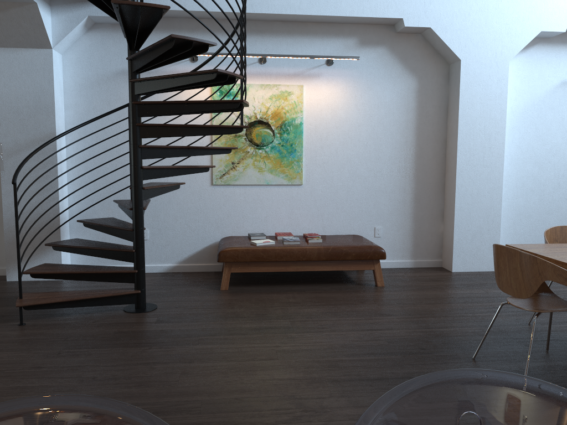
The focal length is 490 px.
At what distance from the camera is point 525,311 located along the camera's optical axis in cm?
445

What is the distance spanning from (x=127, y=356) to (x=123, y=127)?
3167mm

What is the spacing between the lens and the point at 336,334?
385cm

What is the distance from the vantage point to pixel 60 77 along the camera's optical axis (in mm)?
5516

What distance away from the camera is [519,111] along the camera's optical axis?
20.4 ft

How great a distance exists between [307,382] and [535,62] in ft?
17.3

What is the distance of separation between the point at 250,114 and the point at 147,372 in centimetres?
352

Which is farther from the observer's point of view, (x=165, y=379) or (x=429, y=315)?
(x=429, y=315)

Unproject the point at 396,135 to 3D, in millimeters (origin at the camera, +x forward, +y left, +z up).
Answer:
(6090, -1397, 951)

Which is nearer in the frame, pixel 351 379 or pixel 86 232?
pixel 351 379

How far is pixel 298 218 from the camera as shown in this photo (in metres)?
6.07

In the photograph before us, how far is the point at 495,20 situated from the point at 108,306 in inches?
209

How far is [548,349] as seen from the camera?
11.6 ft

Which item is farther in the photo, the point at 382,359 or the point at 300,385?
the point at 382,359

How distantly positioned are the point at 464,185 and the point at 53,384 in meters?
4.85

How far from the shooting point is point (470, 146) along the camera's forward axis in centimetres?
589

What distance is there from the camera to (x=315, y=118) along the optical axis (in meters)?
5.96

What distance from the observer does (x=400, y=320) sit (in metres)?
4.21

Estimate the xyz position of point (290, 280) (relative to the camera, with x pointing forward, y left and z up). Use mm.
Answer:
(5591, -79, -772)

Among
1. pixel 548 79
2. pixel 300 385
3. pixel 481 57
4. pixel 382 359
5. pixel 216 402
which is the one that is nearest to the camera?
pixel 216 402

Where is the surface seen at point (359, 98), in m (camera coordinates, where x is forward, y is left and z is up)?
(6.00, -0.92, 1.39)

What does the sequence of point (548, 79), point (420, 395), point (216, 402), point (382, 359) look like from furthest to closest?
1. point (548, 79)
2. point (382, 359)
3. point (216, 402)
4. point (420, 395)

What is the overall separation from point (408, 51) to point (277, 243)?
2874 millimetres
